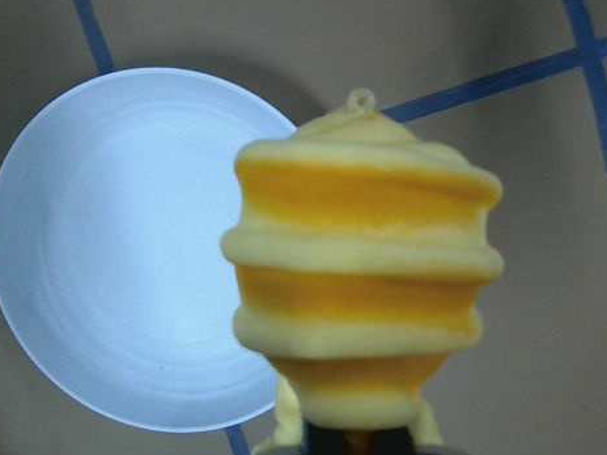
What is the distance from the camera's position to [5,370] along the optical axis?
38.1cm

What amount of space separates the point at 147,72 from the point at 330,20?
9.9 cm

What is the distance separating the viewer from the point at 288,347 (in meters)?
0.124

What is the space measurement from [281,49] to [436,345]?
230 mm

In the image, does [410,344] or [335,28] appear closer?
[410,344]

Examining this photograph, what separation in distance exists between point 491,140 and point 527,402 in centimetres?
14.9

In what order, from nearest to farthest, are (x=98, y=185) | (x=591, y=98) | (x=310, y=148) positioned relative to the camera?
(x=310, y=148) → (x=591, y=98) → (x=98, y=185)

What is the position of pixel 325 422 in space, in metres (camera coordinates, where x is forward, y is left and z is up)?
(0.130, -0.005, -0.041)

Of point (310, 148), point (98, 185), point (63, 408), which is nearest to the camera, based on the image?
point (310, 148)

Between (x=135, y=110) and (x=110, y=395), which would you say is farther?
(x=110, y=395)

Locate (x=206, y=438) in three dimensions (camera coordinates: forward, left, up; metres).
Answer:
(0.376, 0.059, -0.128)

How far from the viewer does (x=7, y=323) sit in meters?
0.374

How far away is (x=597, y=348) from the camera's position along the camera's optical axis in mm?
336

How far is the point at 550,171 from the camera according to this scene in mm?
319

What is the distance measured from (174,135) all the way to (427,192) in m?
0.231

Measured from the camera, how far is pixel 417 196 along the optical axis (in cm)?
12.8

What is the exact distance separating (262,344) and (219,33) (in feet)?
0.782

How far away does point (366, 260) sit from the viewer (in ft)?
0.403

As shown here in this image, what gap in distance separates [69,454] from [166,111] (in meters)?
0.226

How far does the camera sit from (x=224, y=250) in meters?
0.130

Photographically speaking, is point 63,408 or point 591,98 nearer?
point 591,98

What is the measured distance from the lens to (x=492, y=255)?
0.451 feet

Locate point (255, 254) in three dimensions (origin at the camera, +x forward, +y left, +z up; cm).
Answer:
(12.5, 1.0, -0.5)
